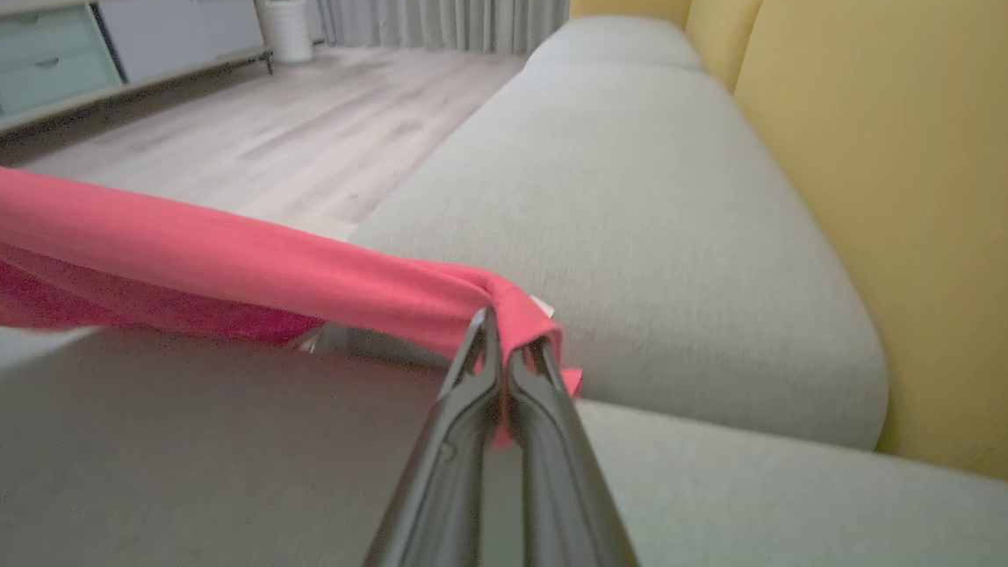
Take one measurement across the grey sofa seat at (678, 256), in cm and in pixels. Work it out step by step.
Real size: about 67.3 cm
Edges: (470, 118), (886, 393)
Size in pixels = sqrt((886 - 470)^2 + (393 - 118)^2) = 499 px
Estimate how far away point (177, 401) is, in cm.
25.8
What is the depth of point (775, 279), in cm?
40.5
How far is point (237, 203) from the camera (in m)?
1.258
